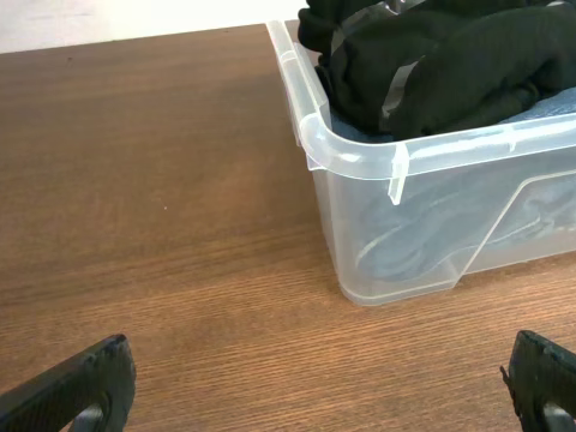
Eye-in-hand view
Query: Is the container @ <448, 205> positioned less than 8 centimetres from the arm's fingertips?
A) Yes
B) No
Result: B) No
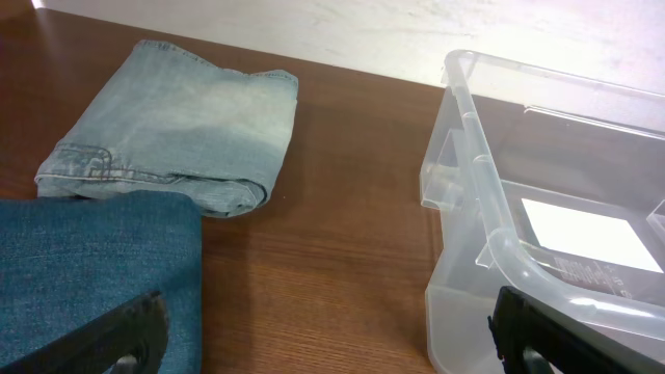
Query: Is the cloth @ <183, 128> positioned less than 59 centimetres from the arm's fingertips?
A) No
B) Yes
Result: B) Yes
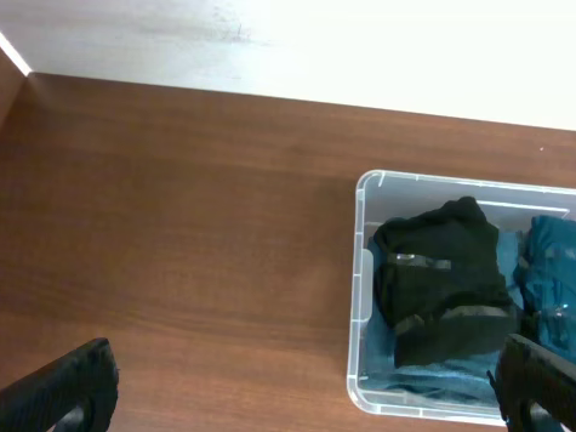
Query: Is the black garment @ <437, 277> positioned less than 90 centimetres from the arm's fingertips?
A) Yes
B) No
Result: A) Yes
